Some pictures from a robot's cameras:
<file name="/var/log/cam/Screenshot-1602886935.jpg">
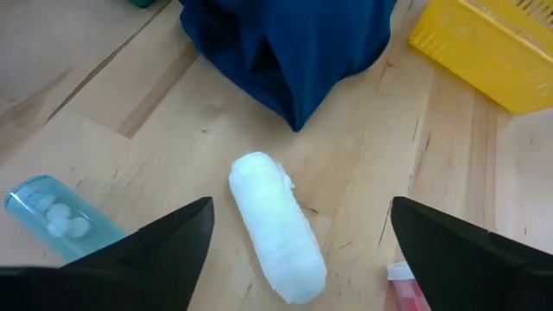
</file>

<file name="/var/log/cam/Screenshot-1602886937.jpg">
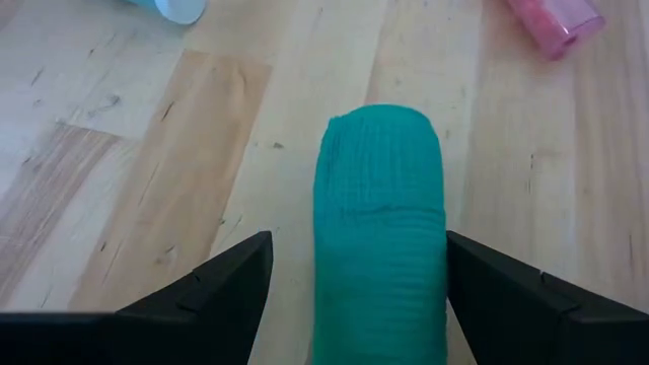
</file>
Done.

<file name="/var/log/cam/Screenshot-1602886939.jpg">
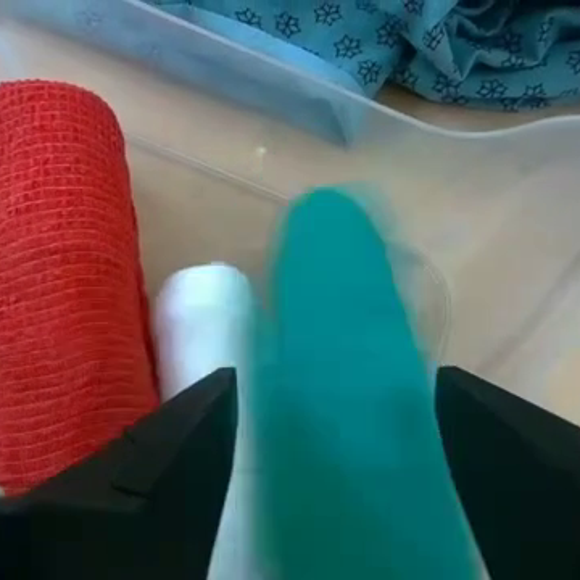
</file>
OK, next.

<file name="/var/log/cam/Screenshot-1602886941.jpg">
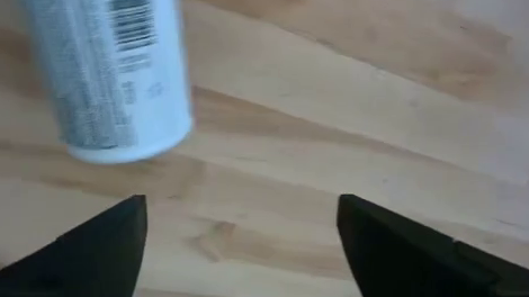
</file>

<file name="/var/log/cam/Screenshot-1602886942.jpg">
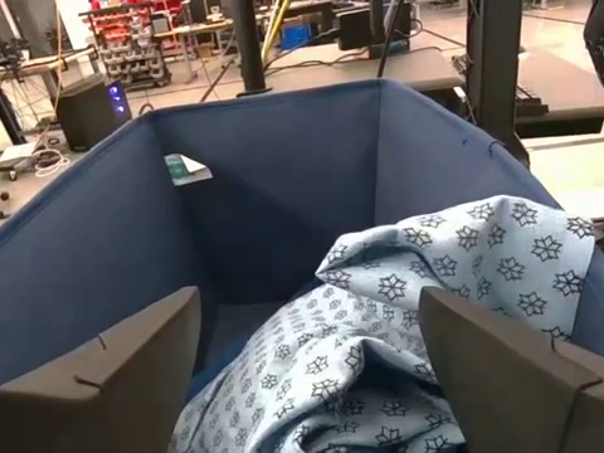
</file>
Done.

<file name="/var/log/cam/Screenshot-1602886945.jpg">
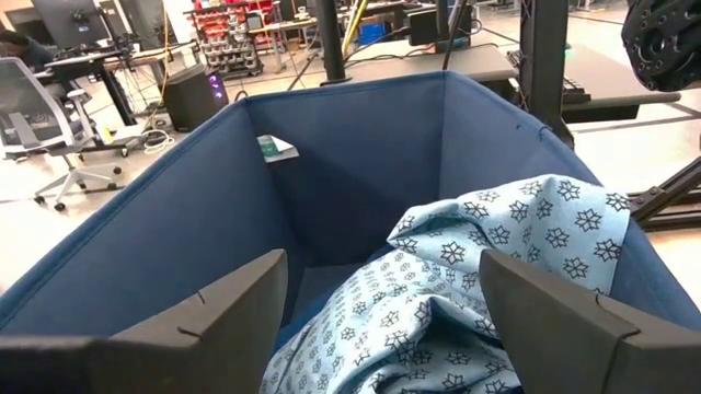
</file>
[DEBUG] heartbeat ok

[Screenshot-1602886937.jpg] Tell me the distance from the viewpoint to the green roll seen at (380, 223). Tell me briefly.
Somewhere near 0.094 m.

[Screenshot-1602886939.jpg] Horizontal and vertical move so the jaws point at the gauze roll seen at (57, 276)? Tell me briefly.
Move the gripper 0.062 m left and 0.020 m up.

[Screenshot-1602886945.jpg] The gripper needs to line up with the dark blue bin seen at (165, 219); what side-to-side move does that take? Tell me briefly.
For the dark blue bin seen at (165, 219): 0.152 m left.

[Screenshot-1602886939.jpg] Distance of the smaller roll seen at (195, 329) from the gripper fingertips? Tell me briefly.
Close to 0.041 m.

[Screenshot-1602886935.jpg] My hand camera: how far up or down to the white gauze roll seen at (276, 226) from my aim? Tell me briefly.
Around 0.026 m down, I think.

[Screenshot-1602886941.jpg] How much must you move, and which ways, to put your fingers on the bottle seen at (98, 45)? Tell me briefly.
0.049 m left, 0.045 m up and 0.031 m forward to reach the bottle seen at (98, 45).

